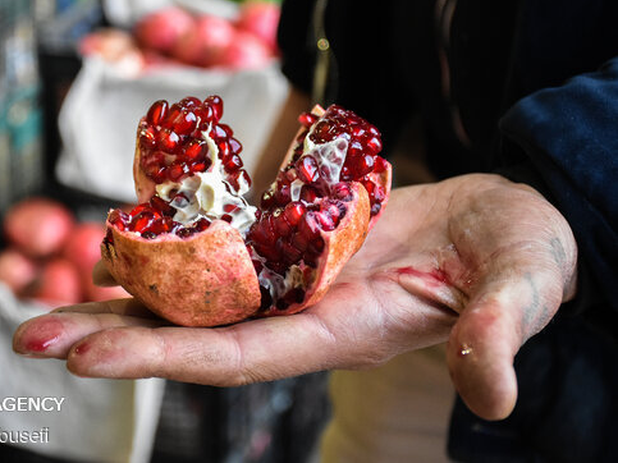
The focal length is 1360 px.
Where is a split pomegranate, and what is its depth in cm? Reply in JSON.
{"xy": [232, 234], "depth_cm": 43.7}
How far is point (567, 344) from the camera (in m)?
0.49
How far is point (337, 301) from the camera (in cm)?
43.9
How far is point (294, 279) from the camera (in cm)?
45.0
